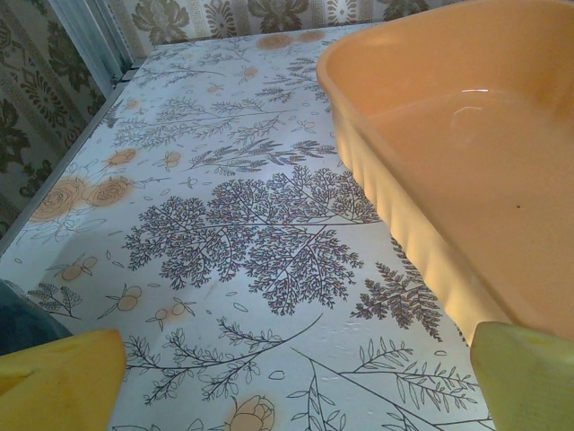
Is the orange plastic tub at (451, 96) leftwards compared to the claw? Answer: no
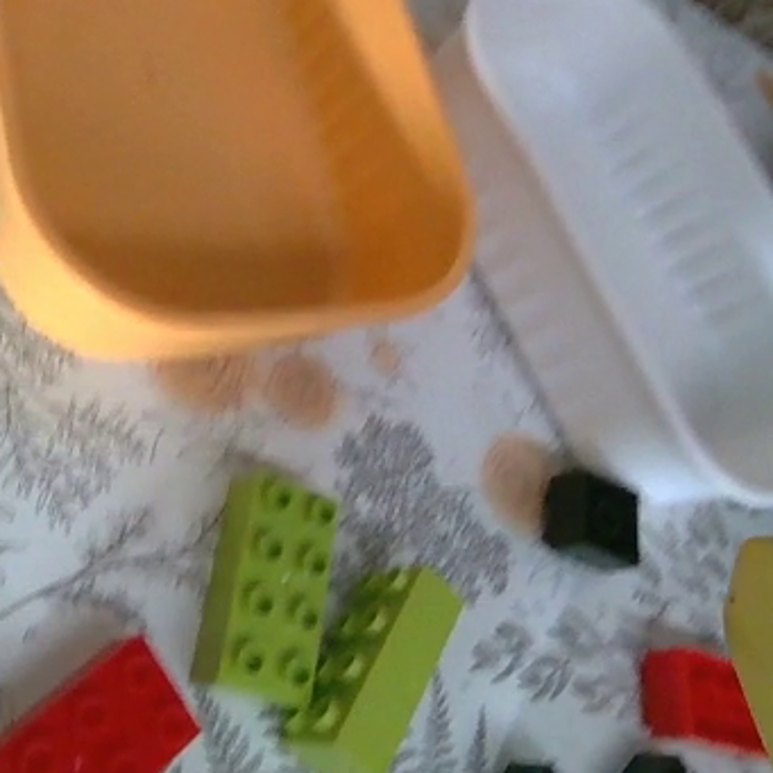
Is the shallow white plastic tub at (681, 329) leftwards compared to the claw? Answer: no
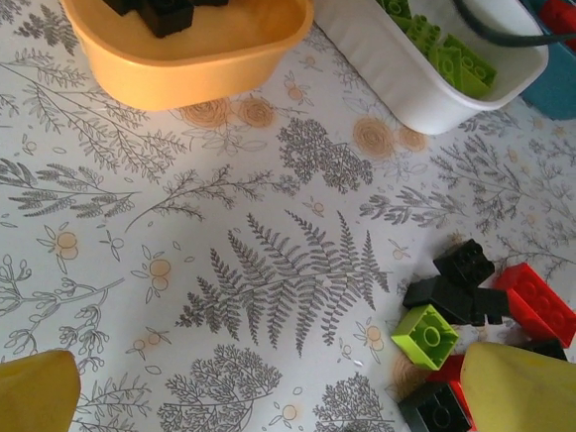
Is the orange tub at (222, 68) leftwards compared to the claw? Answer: yes
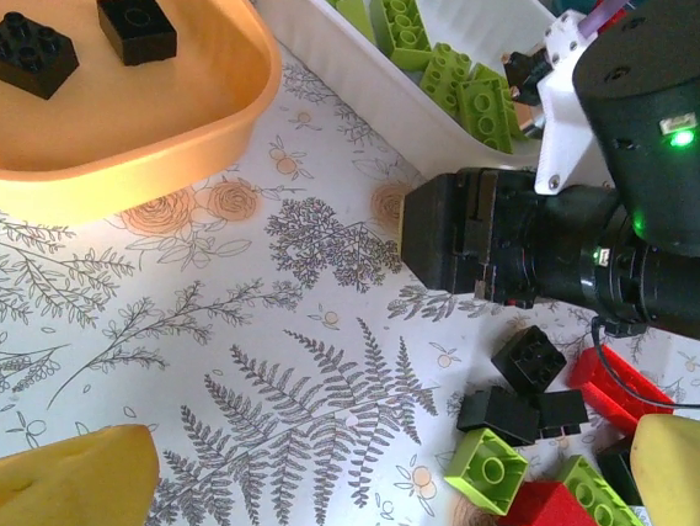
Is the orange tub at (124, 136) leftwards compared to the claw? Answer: yes
